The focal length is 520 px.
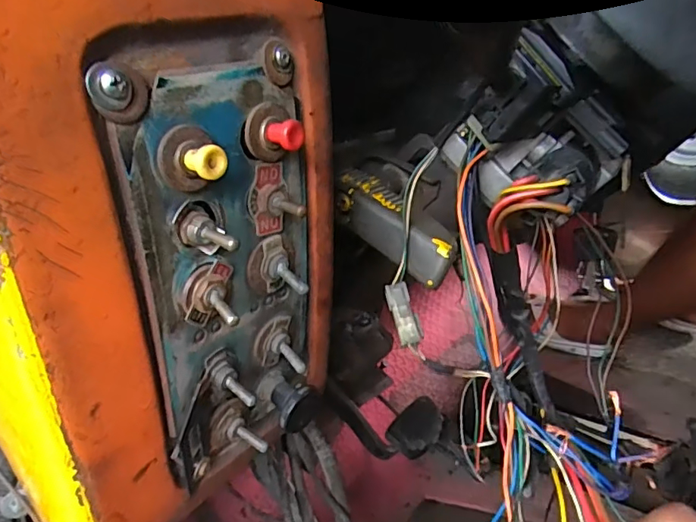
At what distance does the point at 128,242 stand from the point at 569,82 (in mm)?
216

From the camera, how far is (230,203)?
22.7 cm

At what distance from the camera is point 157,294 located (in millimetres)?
212

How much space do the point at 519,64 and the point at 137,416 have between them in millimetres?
240

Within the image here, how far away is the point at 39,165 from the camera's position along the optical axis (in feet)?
0.53

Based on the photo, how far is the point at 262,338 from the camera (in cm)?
27.2

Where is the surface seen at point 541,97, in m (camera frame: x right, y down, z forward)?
(0.095, -0.080, 0.257)

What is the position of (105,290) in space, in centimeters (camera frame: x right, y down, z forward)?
(-9.0, 1.1, 19.3)

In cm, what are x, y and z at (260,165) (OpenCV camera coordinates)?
(-3.9, -4.3, 23.4)

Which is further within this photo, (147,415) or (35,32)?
(147,415)

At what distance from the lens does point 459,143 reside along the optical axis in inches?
12.95

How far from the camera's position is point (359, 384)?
2.269ft

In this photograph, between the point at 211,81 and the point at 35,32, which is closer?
the point at 35,32

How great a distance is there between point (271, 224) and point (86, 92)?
0.10 metres

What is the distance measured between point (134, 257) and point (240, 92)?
8.0cm

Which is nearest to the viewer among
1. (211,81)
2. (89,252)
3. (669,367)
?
(89,252)

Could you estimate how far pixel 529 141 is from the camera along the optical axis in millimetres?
309

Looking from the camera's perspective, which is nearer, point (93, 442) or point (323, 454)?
point (93, 442)

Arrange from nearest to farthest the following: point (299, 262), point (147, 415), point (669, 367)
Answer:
point (147, 415)
point (299, 262)
point (669, 367)

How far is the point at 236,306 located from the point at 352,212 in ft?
0.36

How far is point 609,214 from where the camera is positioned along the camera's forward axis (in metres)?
1.36

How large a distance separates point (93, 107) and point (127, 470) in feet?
0.51

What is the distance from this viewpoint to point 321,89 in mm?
249
